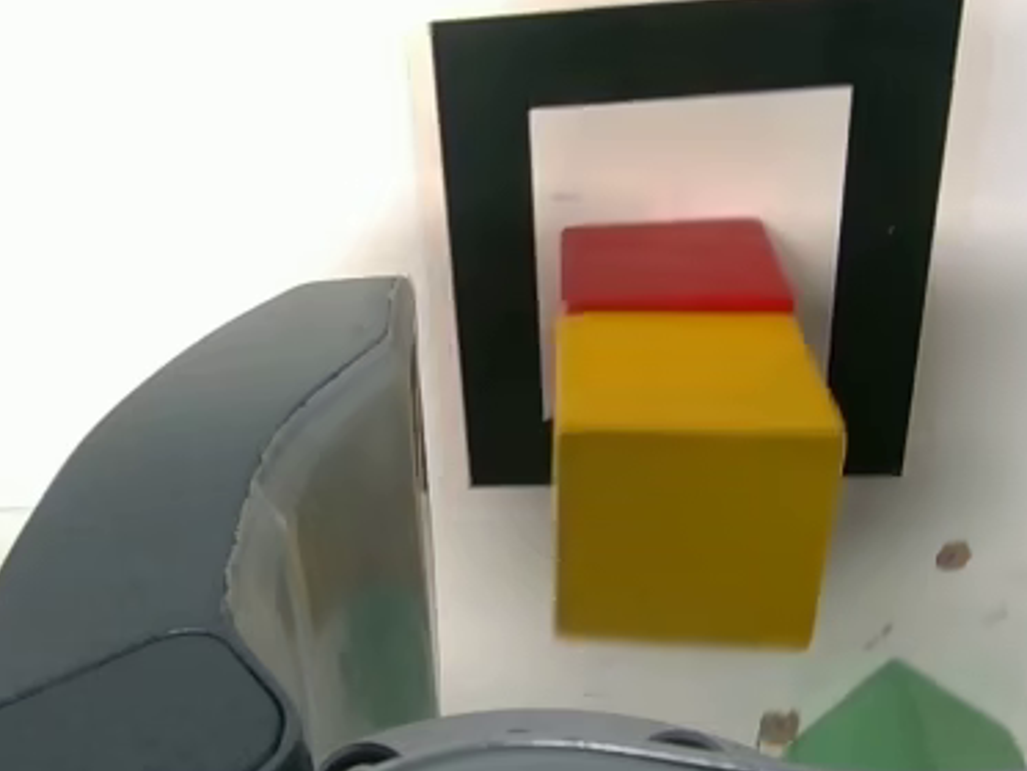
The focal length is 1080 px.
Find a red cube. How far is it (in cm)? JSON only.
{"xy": [673, 262], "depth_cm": 20.1}
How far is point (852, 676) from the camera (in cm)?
27.0
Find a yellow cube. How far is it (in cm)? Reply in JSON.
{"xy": [695, 477], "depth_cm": 16.1}
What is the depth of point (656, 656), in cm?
27.4
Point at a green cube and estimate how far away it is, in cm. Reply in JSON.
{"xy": [893, 717], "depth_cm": 26.5}
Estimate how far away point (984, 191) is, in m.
0.210
